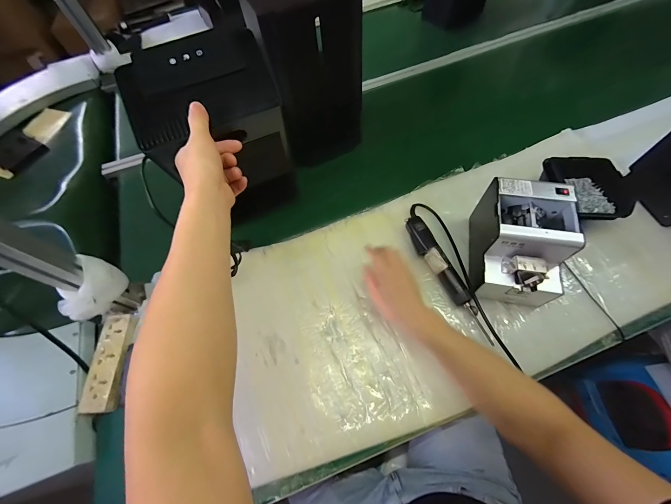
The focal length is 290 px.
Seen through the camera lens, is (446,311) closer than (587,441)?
No

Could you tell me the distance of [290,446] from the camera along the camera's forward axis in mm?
469

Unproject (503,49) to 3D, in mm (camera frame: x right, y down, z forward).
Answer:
(814, -981, 1406)

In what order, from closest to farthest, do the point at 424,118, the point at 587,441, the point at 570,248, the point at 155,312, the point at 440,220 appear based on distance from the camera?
the point at 155,312 < the point at 587,441 < the point at 570,248 < the point at 440,220 < the point at 424,118

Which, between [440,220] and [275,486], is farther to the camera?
[440,220]

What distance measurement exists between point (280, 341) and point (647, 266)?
0.730 metres

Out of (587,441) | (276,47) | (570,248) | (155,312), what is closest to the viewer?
(155,312)

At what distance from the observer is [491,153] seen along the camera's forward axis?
176.2 cm

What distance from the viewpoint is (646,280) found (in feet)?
1.831

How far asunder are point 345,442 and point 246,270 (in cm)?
36.4

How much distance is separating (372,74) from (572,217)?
48.65 inches

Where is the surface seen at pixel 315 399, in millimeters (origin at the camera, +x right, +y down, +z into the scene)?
(-34, 252, 497)

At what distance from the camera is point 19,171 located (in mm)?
852

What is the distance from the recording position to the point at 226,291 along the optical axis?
0.301 m

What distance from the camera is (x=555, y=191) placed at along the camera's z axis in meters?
0.482

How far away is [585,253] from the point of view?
0.571m

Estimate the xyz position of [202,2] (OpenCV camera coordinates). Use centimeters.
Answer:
(-49.2, -92.2, 106.8)

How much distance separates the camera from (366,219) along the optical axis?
2.128 feet

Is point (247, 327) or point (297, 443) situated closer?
point (297, 443)

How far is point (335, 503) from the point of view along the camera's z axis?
0.538 meters

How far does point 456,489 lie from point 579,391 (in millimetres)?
761

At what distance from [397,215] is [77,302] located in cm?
60.6

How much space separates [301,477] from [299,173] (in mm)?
619
